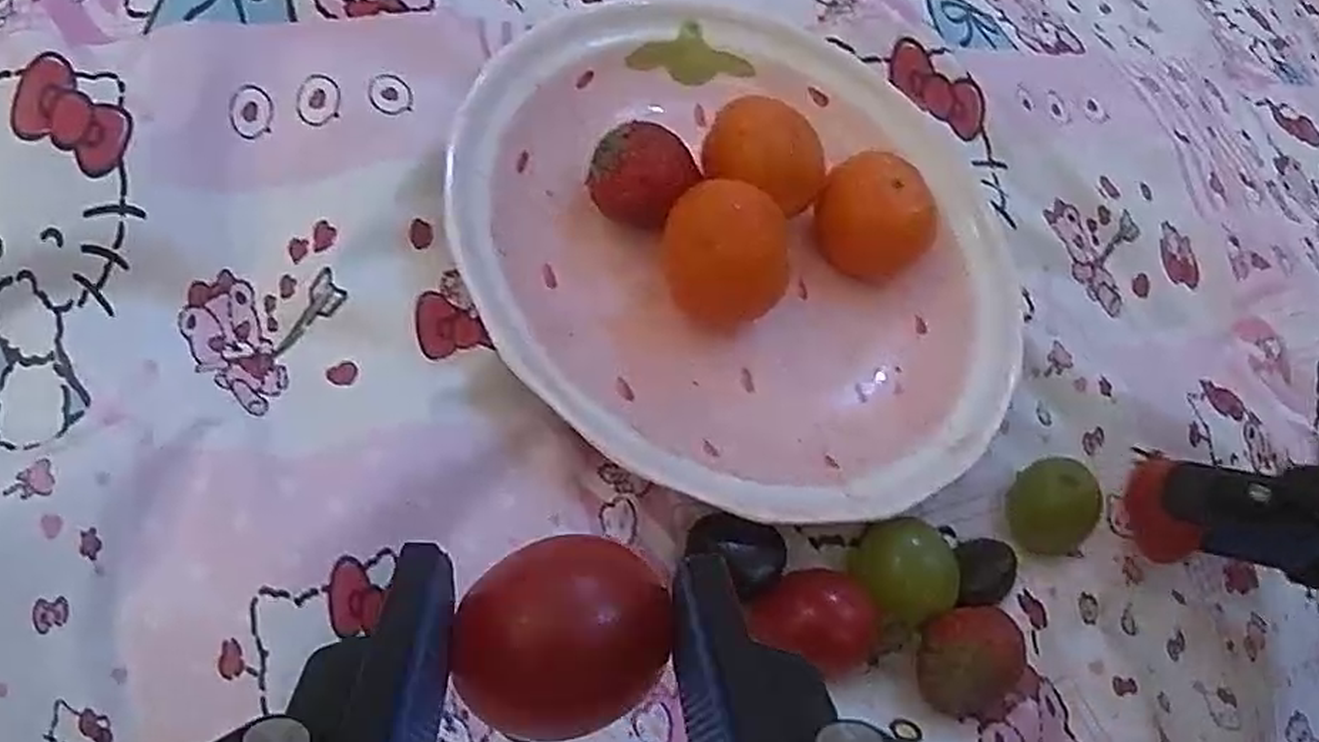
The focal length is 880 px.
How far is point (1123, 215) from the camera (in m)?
0.320
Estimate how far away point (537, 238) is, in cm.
27.0
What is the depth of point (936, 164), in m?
0.306
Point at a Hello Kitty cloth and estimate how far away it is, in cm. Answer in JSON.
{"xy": [212, 239], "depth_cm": 24.2}
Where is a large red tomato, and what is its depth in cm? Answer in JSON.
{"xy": [561, 634], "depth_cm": 11.1}
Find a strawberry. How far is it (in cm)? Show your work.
Position in the image: (640, 171)
Edge pixels: (603, 216), (672, 133)
Apparent size = √((672 − 603)² + (216 − 133)²) = 108 px
True size ≈ 3.4 cm
Distance = focal length × true size ÷ apparent size = 880 × 3.4 ÷ 108 = 27.7 cm
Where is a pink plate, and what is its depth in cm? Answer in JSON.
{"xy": [839, 439], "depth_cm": 25.9}
